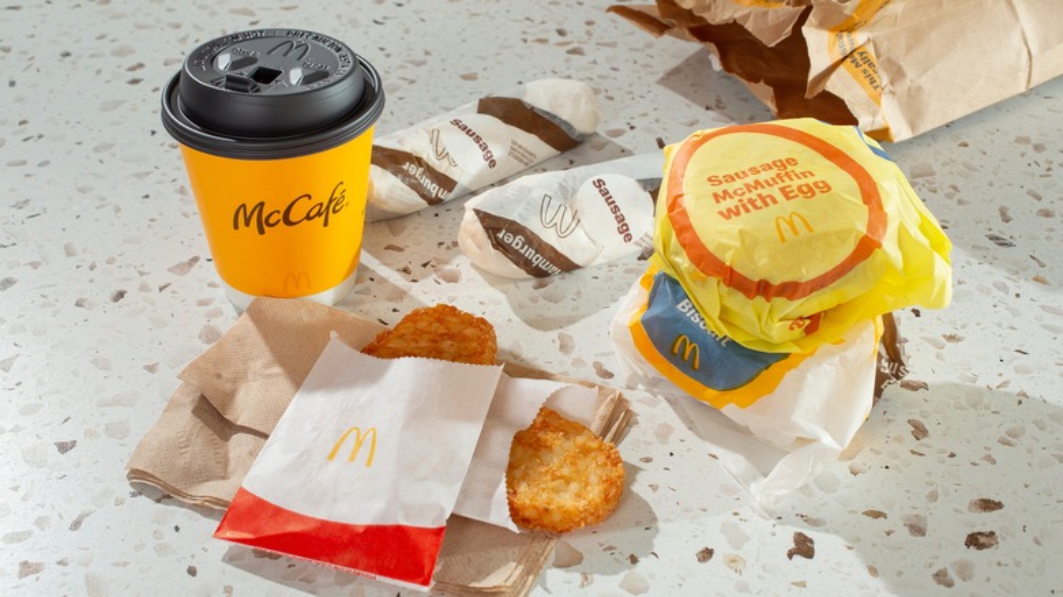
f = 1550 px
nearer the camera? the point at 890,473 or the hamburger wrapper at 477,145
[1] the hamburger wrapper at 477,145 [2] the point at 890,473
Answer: 2
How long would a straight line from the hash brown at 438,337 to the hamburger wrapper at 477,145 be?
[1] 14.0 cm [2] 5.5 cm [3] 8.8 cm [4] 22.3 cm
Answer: 1
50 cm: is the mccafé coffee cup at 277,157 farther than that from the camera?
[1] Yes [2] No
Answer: 1
